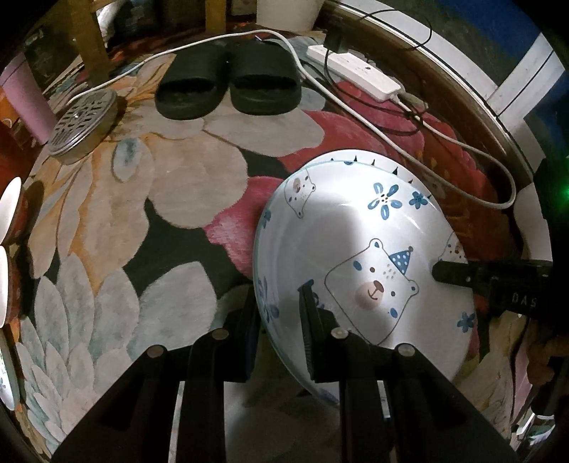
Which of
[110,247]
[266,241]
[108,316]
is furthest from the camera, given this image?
[110,247]

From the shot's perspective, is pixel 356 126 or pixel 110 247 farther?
pixel 356 126

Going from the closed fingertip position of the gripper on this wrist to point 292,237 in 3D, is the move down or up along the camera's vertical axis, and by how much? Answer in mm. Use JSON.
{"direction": "up", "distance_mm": 35}

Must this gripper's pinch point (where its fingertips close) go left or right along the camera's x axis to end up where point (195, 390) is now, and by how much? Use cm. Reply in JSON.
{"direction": "left", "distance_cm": 2.6}

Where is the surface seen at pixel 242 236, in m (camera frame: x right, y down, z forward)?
(-0.037, -0.001, 0.194)

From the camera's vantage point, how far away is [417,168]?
0.261 m

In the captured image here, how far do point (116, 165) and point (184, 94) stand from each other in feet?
0.444

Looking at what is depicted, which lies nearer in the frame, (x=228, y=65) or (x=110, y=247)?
(x=110, y=247)

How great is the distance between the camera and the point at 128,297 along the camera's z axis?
0.159 metres

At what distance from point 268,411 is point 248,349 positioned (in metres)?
0.130

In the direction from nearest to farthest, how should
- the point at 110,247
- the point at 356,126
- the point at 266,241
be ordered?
the point at 266,241 → the point at 110,247 → the point at 356,126

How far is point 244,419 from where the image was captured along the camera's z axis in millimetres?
141

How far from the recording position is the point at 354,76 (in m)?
0.289

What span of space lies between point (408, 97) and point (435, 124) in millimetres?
84

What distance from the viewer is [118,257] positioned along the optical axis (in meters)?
0.168

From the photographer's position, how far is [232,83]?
0.225 m

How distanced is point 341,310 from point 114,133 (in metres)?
0.344

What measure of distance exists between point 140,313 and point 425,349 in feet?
0.799

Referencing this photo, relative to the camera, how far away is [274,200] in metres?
0.134

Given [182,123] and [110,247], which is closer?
[110,247]

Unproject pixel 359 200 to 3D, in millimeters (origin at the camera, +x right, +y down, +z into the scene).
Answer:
(63, -31, 174)

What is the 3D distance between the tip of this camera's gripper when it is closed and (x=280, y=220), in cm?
4.6

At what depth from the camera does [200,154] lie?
21.5 cm

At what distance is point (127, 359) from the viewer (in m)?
0.140

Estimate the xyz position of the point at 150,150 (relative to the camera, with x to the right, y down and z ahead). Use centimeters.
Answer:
(-15.8, -10.3, 21.0)

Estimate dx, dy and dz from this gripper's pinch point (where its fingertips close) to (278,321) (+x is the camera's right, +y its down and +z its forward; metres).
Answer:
(-0.002, 0.012, -0.015)

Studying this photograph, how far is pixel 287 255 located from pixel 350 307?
5.8 centimetres
